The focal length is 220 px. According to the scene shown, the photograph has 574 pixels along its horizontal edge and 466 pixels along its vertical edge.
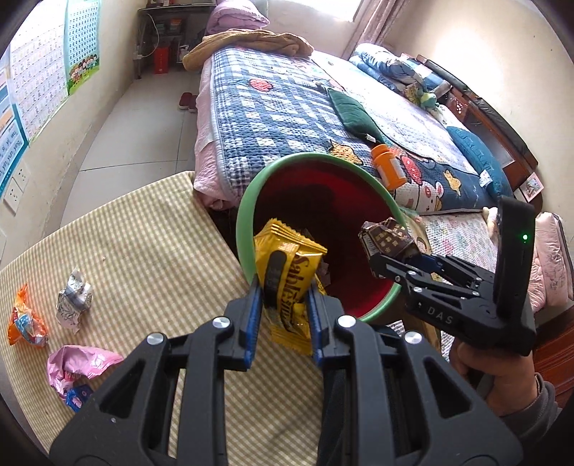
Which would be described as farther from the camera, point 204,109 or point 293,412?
point 204,109

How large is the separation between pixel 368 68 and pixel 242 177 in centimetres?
192.0

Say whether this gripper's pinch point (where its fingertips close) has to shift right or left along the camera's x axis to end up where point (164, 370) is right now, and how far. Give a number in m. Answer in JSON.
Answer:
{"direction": "left", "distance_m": 0.041}

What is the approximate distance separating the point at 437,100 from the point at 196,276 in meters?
2.38

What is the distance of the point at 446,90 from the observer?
1427 mm

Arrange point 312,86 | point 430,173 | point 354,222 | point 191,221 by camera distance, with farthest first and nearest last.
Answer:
point 312,86
point 430,173
point 354,222
point 191,221

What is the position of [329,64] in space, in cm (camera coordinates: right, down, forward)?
(29.1, -106.5, 116.2)

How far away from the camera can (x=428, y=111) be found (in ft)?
4.80

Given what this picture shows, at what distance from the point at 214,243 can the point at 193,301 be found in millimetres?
93

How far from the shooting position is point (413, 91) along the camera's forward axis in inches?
55.02

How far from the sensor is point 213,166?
14.17 inches

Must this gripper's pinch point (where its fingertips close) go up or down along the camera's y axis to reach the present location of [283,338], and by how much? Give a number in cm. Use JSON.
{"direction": "down", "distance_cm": 3.1}

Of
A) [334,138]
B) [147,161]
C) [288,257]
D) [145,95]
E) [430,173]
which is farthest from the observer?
[145,95]

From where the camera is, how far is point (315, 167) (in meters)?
0.32

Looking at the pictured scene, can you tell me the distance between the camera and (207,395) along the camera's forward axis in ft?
0.14

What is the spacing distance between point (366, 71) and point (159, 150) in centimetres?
176.9

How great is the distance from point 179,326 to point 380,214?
34.2 cm

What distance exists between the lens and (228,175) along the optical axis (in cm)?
34.2

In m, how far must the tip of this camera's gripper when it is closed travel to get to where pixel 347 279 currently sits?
0.29

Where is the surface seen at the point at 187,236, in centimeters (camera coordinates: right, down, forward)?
(-14.8, 1.7, 31.3)

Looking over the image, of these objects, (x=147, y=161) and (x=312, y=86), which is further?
(x=147, y=161)

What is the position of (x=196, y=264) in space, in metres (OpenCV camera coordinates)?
(-0.126, 0.056, 0.293)

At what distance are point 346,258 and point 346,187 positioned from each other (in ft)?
0.47

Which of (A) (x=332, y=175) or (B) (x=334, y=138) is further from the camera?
(B) (x=334, y=138)

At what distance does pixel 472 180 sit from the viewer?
0.89m

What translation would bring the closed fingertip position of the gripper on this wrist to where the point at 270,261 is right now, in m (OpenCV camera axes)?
(-0.007, -0.017, -0.024)

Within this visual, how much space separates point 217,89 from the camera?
20.94 inches
